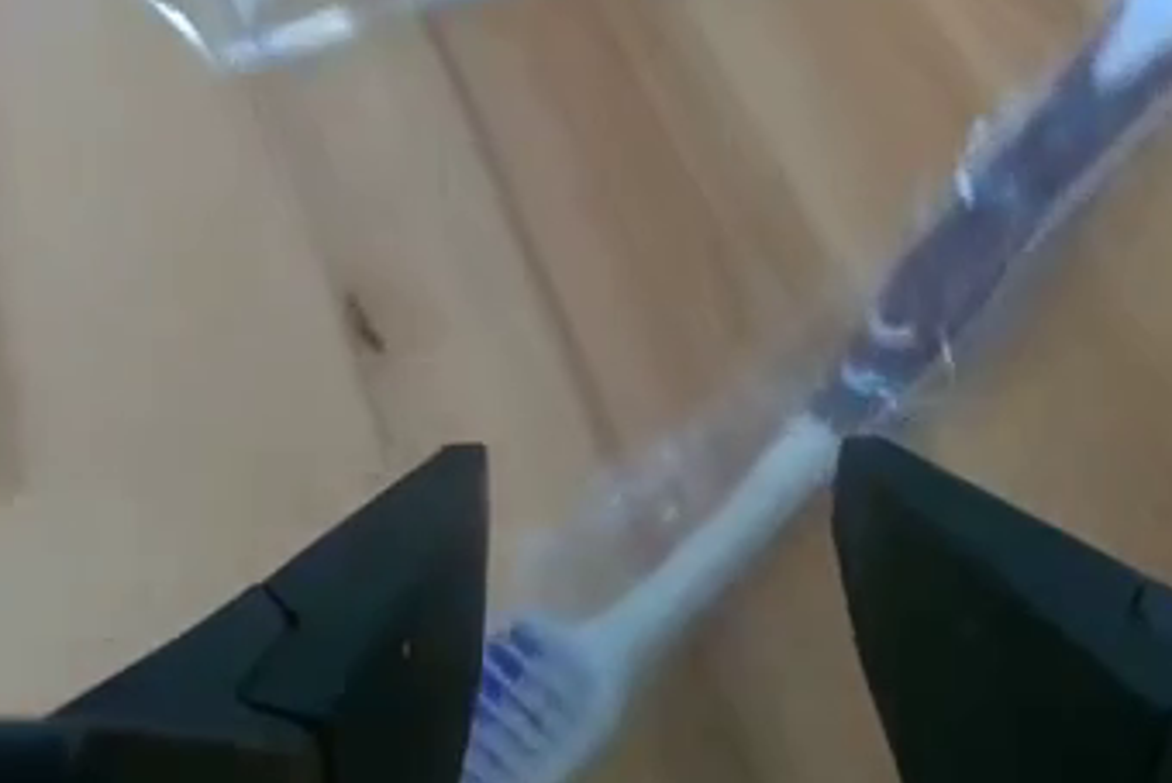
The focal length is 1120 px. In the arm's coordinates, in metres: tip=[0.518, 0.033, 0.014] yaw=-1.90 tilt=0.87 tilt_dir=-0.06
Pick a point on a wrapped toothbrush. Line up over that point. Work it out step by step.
Wrapped toothbrush: pixel (1084, 129)
Where the gripper would land: (715, 519)
Gap right in the picture: about 0.048 m
Gap up in the picture: about 0.043 m
Picture right, in the arm's axes = (cos(yaw), sin(yaw)) = (cos(-1.90), sin(-1.90)) = (-0.323, -0.946)
Picture up, in the arm's axes = (-sin(yaw), cos(yaw)) = (0.946, -0.323)
Move = gap right * picture right + gap up * picture up = 0.048 * (-0.323, -0.946) + 0.043 * (0.946, -0.323) = (0.025, -0.059) m
New position = tip + move = (0.518, 0.033) + (0.025, -0.059) = (0.543, -0.026) m
Distance to move = sqrt(0.025^2 + (-0.059)^2) = 0.064 m
Lined up to begin with (within 0.02 m)? 0.064 >= 0.02, so no
